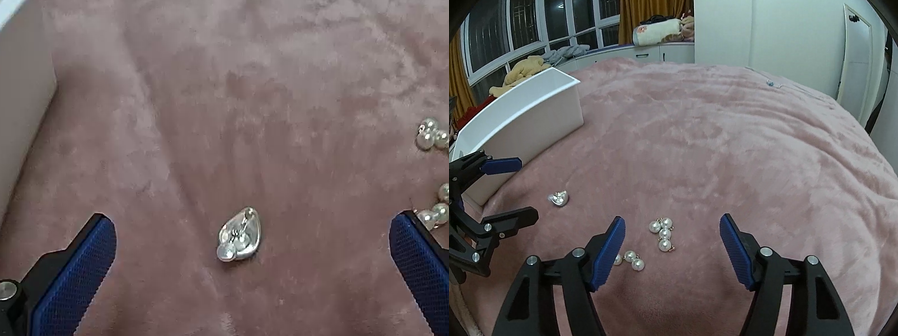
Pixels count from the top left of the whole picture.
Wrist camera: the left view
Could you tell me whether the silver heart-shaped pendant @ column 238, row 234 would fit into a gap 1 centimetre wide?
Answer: no
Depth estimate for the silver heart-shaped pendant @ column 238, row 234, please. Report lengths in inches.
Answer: 6.5 inches
